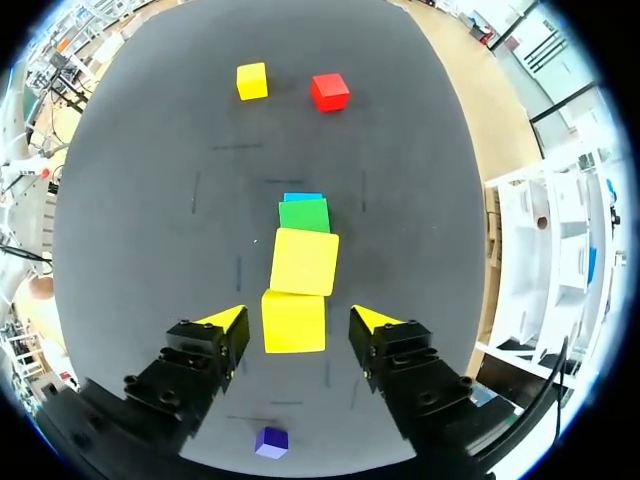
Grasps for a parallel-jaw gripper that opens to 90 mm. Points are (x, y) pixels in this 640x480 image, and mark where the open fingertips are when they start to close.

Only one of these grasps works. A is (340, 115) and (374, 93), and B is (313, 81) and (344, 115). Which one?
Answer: B

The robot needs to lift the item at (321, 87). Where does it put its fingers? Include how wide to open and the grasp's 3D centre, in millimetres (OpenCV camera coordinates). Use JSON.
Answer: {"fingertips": [[291, 100], [362, 99]], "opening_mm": 79, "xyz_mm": [23, -145, 193]}

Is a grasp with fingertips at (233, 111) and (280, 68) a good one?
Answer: Yes

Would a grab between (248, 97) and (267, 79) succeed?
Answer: No

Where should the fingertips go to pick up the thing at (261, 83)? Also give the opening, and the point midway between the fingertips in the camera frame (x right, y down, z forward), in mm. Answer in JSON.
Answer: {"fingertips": [[230, 90], [276, 82]], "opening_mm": 52, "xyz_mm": [-59, -165, 189]}

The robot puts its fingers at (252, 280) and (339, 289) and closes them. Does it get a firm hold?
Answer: Yes

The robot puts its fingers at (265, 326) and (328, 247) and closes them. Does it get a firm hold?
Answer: No

